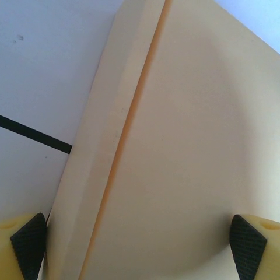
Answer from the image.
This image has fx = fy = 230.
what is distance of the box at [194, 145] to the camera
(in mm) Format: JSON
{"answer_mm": 81}

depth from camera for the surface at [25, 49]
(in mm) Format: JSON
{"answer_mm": 87}

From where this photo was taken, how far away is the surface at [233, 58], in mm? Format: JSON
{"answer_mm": 86}

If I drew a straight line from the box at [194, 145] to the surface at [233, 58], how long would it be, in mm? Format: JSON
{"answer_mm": 36}

